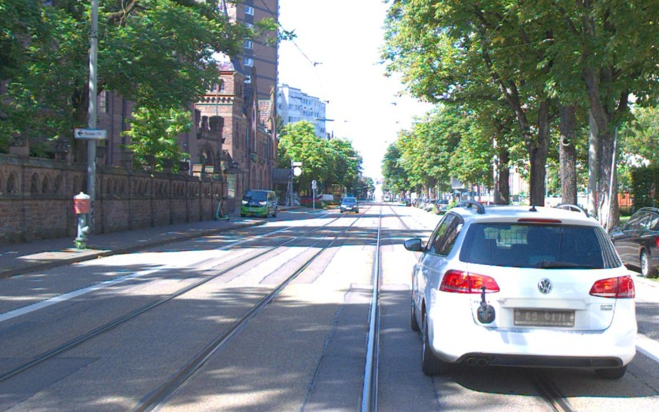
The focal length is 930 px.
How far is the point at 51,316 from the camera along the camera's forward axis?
11.9 meters

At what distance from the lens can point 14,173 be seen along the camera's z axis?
25322 millimetres

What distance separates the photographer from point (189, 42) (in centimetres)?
3735

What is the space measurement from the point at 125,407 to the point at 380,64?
41.4m

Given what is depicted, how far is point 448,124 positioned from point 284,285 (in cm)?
6203

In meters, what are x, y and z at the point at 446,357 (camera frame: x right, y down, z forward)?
(0.89, 1.10, 7.05)

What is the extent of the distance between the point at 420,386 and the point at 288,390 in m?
1.08

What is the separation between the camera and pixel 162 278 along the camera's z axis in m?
17.2

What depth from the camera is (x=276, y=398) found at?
7033 millimetres

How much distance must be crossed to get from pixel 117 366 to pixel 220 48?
120ft

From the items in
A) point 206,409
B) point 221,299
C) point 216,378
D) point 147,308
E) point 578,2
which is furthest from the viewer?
point 578,2

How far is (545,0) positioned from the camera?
2514 cm

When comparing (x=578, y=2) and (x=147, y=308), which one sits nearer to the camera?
(x=147, y=308)

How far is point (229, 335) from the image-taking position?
35.0ft

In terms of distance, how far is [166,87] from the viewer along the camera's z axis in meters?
38.6

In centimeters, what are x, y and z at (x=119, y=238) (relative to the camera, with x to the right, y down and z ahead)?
(-665, 99, 3052)

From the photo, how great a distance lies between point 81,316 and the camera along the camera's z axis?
38.5 ft

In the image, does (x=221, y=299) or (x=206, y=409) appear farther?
(x=221, y=299)

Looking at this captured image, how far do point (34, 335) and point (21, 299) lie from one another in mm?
3832

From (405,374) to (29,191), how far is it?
20568 millimetres

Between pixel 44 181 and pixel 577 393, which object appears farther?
pixel 44 181

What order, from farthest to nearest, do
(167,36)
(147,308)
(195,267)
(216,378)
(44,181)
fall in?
(167,36) > (44,181) > (195,267) > (147,308) > (216,378)

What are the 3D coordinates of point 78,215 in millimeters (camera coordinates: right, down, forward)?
(-7812, 279, 30110)
